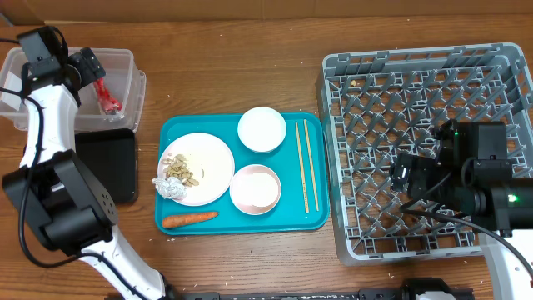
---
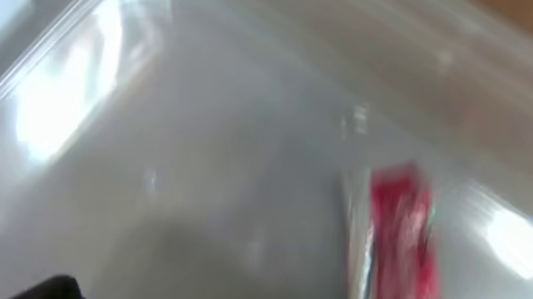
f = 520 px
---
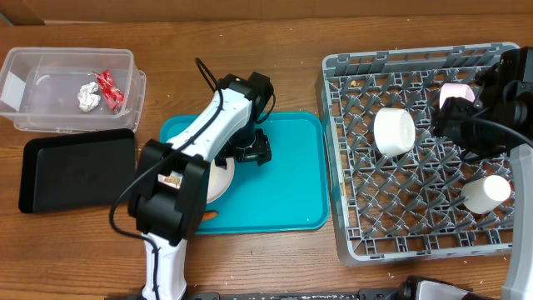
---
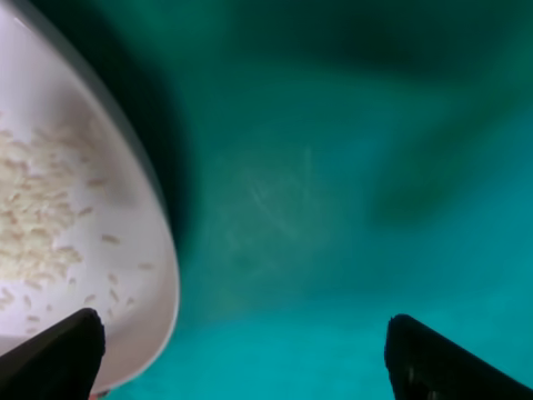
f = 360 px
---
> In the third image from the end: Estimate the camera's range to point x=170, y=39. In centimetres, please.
about 26.4 cm
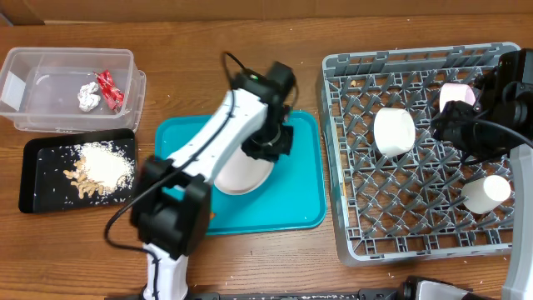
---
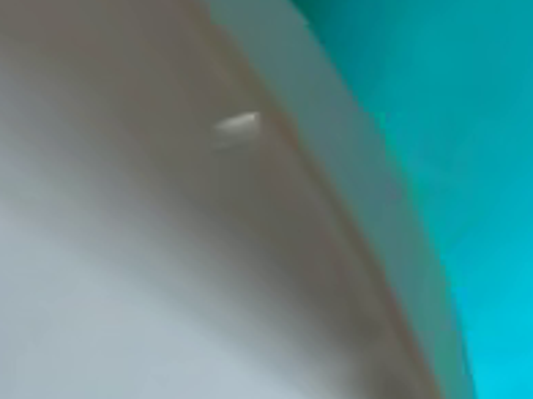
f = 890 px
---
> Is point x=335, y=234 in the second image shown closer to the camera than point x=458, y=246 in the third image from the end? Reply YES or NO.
NO
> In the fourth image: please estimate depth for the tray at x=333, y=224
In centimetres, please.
about 10.7 cm
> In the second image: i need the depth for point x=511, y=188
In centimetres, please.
about 22.3 cm
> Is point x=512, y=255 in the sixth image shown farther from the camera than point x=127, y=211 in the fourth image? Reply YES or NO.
YES
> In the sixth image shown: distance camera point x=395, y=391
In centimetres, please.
about 10.4 cm
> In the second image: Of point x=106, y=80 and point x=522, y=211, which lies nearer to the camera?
point x=522, y=211
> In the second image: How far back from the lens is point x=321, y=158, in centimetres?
about 24.0 cm
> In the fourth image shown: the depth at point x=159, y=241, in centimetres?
about 10.9 cm
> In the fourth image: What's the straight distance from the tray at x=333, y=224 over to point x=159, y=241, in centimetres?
about 5.3 cm
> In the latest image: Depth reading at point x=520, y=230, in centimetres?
about 16.8 cm
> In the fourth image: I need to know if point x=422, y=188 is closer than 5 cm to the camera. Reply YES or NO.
NO
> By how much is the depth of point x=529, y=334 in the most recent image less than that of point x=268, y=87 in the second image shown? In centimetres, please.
6.8 cm
